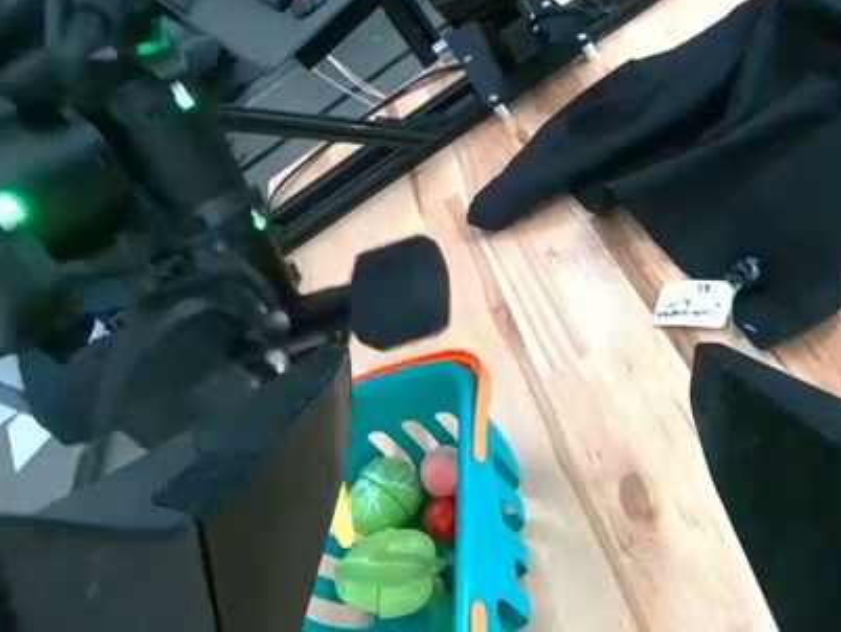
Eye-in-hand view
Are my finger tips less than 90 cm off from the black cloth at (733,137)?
Yep.
